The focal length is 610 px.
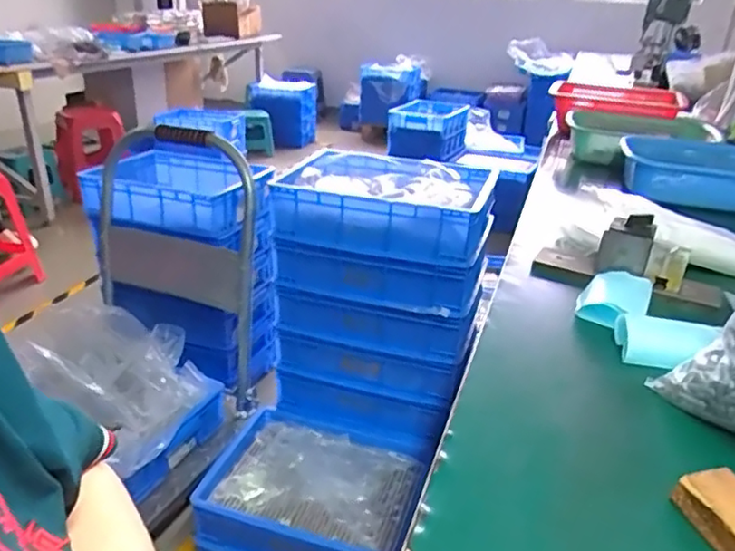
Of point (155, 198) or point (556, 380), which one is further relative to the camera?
point (155, 198)

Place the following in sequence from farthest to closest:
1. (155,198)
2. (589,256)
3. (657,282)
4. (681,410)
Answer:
(155,198), (589,256), (657,282), (681,410)

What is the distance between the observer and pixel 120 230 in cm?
140.9

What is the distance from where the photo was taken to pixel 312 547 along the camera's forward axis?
107.8 centimetres

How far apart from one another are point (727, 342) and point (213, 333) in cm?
126.5

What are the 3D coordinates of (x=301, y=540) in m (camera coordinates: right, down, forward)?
(-0.118, 0.473, 1.077)

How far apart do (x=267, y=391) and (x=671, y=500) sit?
3.356 ft

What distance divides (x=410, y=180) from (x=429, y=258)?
0.226 metres

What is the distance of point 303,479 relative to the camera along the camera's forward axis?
1157mm

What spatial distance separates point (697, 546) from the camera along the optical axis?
39.9 cm

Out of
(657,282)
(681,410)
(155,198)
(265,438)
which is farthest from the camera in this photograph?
(155,198)

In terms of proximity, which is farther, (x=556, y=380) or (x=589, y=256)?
(x=589, y=256)

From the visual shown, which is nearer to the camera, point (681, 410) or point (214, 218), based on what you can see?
point (681, 410)

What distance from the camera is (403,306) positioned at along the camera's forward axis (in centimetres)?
115.3

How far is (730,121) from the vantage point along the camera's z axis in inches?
54.97

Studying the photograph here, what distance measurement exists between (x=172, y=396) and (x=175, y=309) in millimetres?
406

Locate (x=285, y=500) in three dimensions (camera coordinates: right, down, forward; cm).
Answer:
(-15.4, 42.4, 113.7)

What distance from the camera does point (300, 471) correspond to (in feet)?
3.845

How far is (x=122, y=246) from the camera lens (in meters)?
1.413

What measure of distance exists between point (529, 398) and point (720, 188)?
0.668m

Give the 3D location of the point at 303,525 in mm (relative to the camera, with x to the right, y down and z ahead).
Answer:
(-116, 450, 1089)

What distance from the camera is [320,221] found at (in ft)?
3.738

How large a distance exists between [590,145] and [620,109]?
0.260 m
